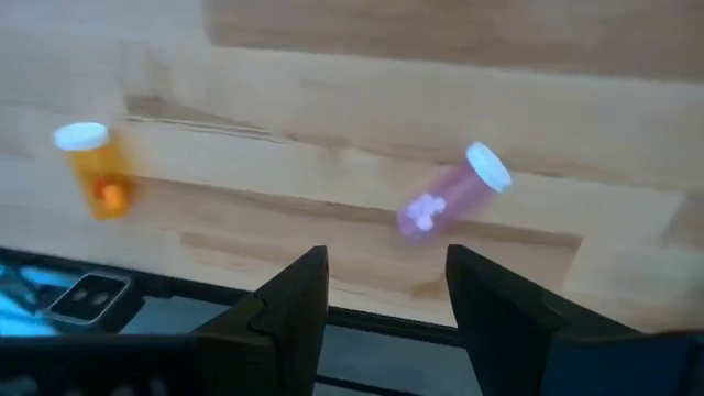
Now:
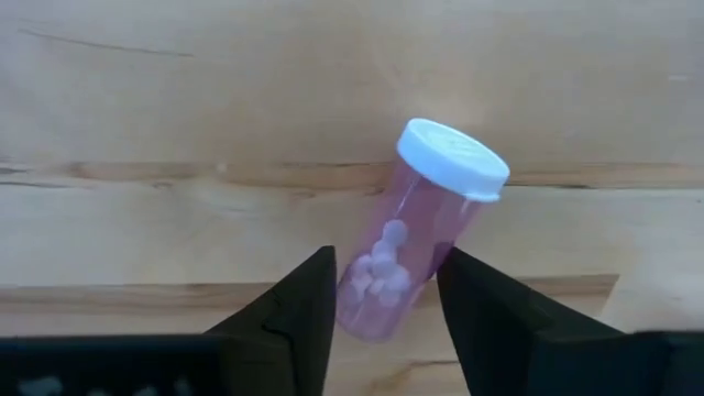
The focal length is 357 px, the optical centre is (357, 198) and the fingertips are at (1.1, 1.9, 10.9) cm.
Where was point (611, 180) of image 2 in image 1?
[574, 174]
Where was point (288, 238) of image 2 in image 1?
[386, 183]
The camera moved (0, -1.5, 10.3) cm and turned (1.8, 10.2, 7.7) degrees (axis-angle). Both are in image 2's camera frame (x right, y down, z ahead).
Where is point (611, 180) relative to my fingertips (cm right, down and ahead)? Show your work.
Same point in image 1: (574, 174)
Lens distortion: small
Without the rotation = (574, 174) rotated by (-1.8, -10.2, -7.7) degrees = (491, 164)
Parallax in x = 491 - 611 = -120 px
Pixels from centre = 491 - 357 = 134 px
Depth = (focal length * move right - pixels from centre * move ahead) / parallax = (357 * 0 - 134 * 10.3) / (-120) = (0 - 1380.2) / (-120) = -1380.2 / (-120) = 11.5 cm
Right of the camera = (x - centre x) * depth / focal length = (611 - 357) * 11.5 / 357 = 8.2 cm
Down from the camera = (y - centre y) * depth / focal length = (180 - 198) * 11.5 / 357 = -0.6 cm
Offset = (right, down, depth) - fingertips = (8.2, -0.6, 11.5) - (1.1, 1.9, 10.9) = (7.1, -2.5, 0.6) cm
Would the fingertips close on that exact spot? no
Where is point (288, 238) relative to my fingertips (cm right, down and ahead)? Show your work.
Same point in image 1: (386, 183)
Lens distortion: small
Without the rotation = (386, 183) rotated by (-1.8, -10.2, -7.7) degrees = (321, 195)
Parallax in y = 195 - 238 = -43 px
Pixels from centre = 195 - 198 = -3 px
Depth = (focal length * move down - pixels from centre * move ahead) / parallax = (357 * (-1.5) - (-3) * 10.3) / (-43) = (-535.5 - (-30.9)) / (-43) = -504.6 / (-43) = 11.7 cm
Right of the camera = (x - centre x) * depth / focal length = (288 - 357) * 11.7 / 357 = -2.3 cm
Down from the camera = (y - centre y) * depth / focal length = (238 - 198) * 11.7 / 357 = 1.3 cm
Offset = (right, down, depth) - fingertips = (-2.3, 1.3, 11.7) - (1.1, 1.9, 10.9) = (-3.4, -0.6, 0.8) cm
Would the fingertips close on that exact spot? maybe
